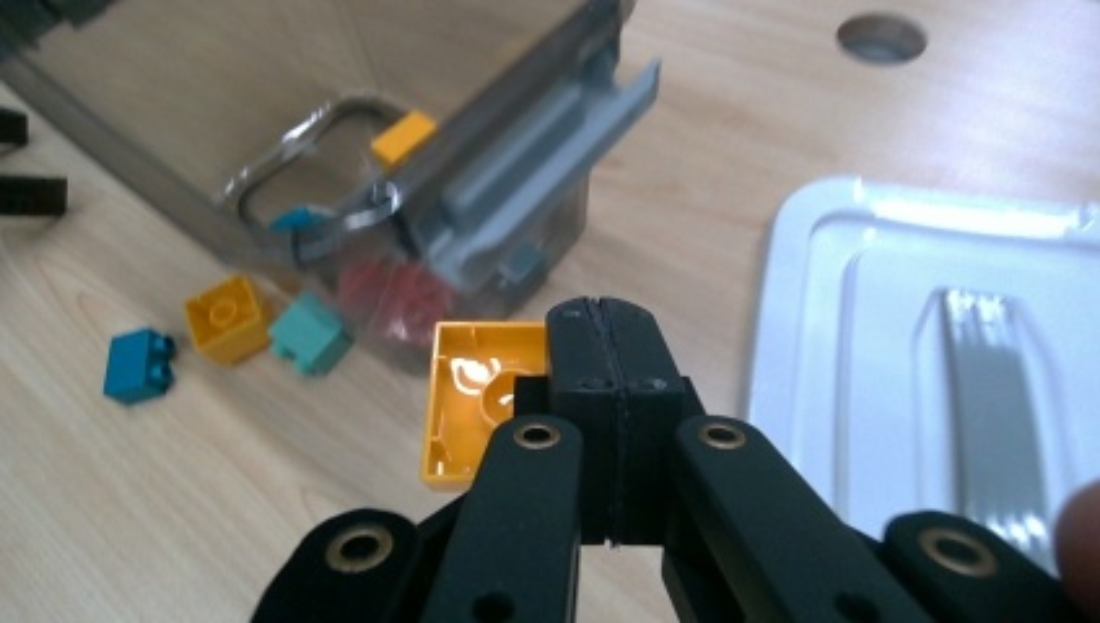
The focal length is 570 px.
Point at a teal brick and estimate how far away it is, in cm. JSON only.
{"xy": [310, 333], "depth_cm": 25.8}
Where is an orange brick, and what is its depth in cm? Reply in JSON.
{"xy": [465, 380], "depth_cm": 11.3}
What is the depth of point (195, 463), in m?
0.249
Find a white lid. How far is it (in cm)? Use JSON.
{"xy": [935, 323], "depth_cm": 23.5}
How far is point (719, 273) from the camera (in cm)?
26.6
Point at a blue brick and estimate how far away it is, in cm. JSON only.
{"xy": [138, 367], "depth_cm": 26.0}
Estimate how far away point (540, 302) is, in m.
0.270
